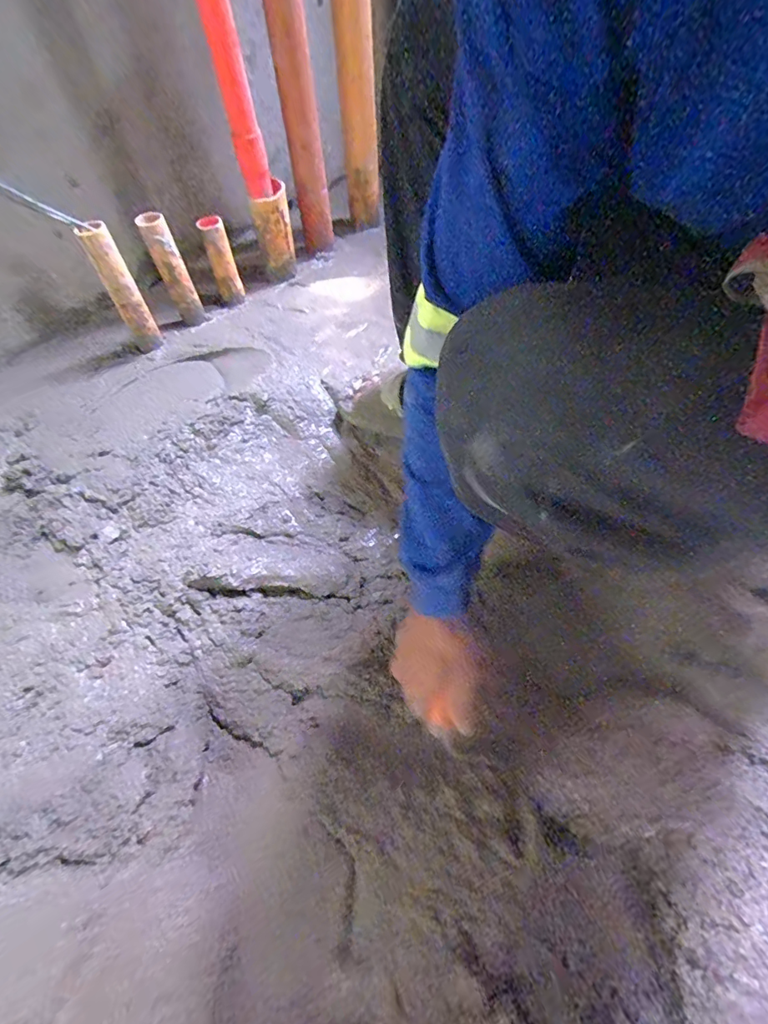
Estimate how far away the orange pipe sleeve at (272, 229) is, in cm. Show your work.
Opposite edges: (271, 177), (289, 278)
Actual span ~ 18.2 cm
Apparent span = sqrt((289 - 271)**2 + (278 - 177)**2) = 103 px
Focal length ~ 470 px
Distance = focal length * actual span / apparent span = 470 * 18.2 / 103 = 83.0 cm
